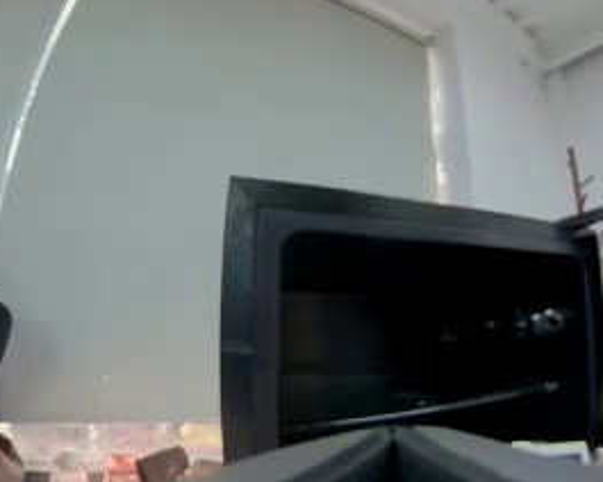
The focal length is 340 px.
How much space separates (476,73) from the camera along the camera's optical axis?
163.3 centimetres

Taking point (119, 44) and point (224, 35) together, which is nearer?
point (119, 44)

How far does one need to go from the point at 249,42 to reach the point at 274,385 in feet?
4.912

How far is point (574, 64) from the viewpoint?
1802 mm

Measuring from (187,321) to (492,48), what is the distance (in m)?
2.226

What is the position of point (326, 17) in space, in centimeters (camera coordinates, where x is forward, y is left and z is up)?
(155.6, -8.2, 111.4)

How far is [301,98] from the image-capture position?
1407 millimetres

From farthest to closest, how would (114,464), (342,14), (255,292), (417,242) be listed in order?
1. (342,14)
2. (114,464)
3. (417,242)
4. (255,292)

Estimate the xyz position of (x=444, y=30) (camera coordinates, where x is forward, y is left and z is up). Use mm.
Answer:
(1712, -776, 1250)

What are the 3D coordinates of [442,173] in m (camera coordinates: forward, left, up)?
(1.608, -0.697, 0.349)

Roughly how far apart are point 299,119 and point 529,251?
1.249 metres

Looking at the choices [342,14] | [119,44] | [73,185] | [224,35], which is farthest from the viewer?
[342,14]

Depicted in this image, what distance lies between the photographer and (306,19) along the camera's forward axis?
1.501m

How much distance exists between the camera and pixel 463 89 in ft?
5.098

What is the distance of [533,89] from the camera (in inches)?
74.31

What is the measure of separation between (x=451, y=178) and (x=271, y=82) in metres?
0.934

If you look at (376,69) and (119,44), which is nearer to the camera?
(119,44)

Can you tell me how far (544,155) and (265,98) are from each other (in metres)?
1.702

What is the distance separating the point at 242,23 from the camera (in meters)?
1.366

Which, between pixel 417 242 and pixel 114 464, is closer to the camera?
pixel 417 242

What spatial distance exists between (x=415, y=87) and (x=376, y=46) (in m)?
0.300

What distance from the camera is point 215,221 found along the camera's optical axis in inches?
46.68

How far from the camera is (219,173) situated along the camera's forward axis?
1.221 meters
